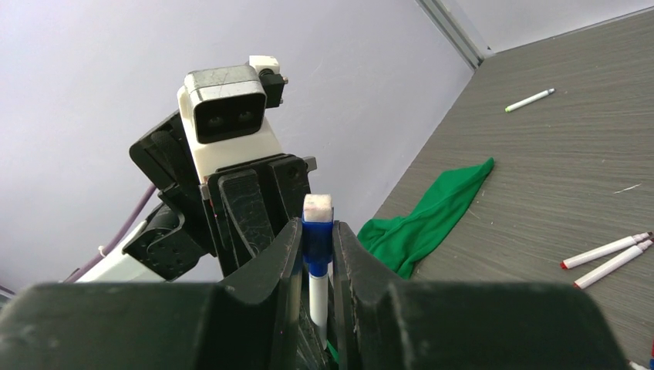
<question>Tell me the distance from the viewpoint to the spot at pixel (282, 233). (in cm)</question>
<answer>The camera is 12.4 cm from the spot at pixel (282, 233).</answer>
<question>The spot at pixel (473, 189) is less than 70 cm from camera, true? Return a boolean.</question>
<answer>true</answer>
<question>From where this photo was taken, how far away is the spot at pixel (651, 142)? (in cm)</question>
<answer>38.5 cm, roughly.</answer>
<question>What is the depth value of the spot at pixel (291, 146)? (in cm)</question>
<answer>That's 72.9 cm.</answer>
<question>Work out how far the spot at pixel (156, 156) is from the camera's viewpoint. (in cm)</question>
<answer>25.8 cm from the camera.</answer>
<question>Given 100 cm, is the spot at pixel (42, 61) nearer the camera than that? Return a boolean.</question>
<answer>true</answer>
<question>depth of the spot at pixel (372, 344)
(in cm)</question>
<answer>4.9 cm.</answer>
